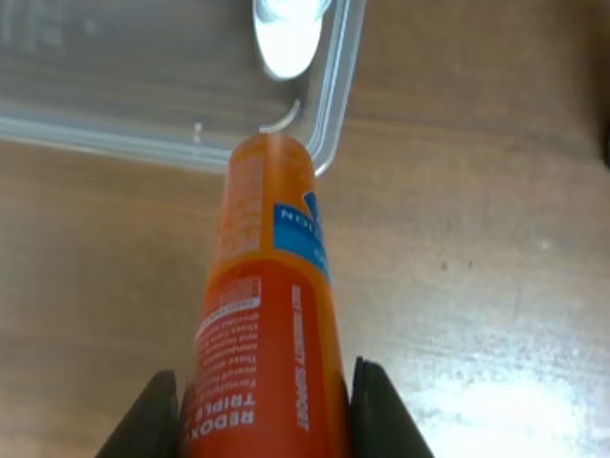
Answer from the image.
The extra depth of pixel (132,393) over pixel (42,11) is 6.9 cm.
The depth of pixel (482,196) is 38.6 cm.
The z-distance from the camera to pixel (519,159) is 38.1 cm.
